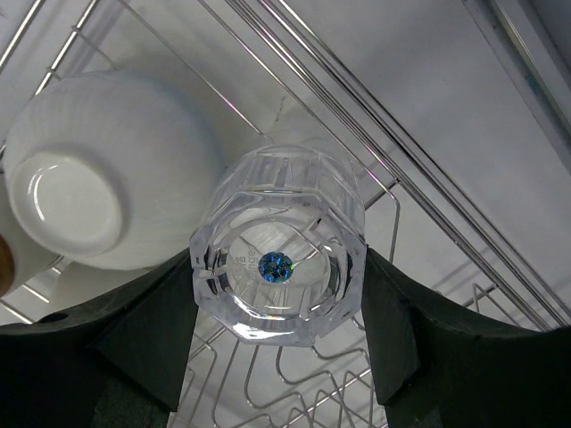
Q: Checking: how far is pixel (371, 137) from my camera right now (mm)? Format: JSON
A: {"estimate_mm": 229}
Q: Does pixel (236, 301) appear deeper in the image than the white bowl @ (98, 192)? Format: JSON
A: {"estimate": false}
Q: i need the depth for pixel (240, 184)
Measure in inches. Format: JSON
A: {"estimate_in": 5.2}
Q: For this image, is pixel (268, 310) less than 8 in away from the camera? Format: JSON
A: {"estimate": true}
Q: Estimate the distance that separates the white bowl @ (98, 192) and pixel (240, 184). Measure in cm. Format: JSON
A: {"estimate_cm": 7.8}
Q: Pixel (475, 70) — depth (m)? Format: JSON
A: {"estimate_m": 0.214}
